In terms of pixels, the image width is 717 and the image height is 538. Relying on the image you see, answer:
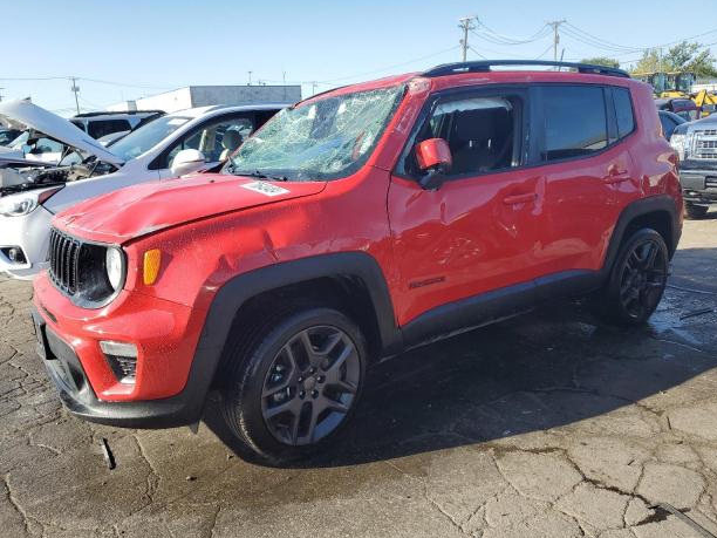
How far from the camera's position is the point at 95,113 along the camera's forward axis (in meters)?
11.9

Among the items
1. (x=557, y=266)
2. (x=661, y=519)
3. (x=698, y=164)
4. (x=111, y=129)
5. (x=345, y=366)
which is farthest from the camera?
(x=111, y=129)

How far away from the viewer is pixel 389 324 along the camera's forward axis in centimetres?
296

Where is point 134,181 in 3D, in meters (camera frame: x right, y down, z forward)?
(-2.15, -0.84, 5.47)

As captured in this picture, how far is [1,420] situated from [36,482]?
0.84 metres

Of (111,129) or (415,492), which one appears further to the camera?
(111,129)

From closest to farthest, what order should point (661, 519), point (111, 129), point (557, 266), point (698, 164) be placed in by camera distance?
point (661, 519), point (557, 266), point (698, 164), point (111, 129)

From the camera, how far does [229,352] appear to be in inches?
104

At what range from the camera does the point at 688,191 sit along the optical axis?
28.1 feet

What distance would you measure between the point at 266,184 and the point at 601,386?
93.5 inches

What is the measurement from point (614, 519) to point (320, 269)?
5.33 ft

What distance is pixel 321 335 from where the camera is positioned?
284cm

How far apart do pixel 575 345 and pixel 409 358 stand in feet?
4.11

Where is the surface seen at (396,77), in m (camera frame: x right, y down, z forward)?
(0.22, -1.12, 3.36)

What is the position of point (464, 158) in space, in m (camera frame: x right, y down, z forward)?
(0.62, -0.64, 3.35)

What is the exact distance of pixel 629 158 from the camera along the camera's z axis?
408cm

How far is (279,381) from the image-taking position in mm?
2718

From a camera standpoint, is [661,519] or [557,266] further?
[557,266]

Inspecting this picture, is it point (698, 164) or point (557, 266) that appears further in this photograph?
point (698, 164)

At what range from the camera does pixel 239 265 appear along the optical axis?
2.45 metres

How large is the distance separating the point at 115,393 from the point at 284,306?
0.82 meters

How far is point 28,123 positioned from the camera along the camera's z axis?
478cm

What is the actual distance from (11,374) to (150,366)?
230 cm
